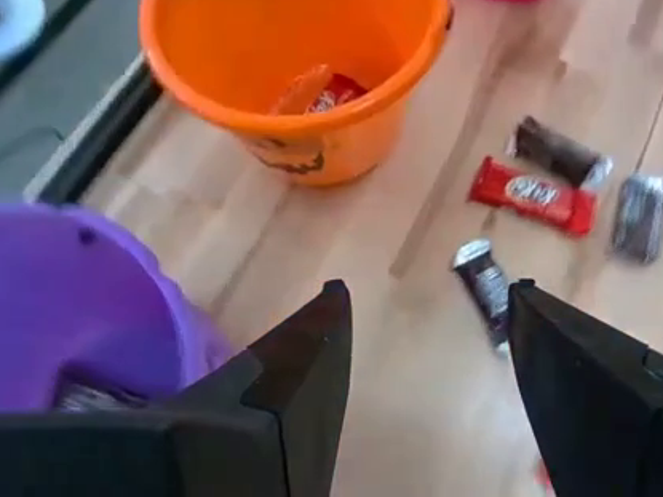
Q1. From the gripper, is the purple bucket at (23, 294) toward the right or left edge of the image?
A1. left

Q2. On screen, must the red candy bar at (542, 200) move down or up to reach the purple bucket at (23, 294)?
A2. down

Q3. Do your fingertips sit right of the red candy bar? True or false?
A3. false

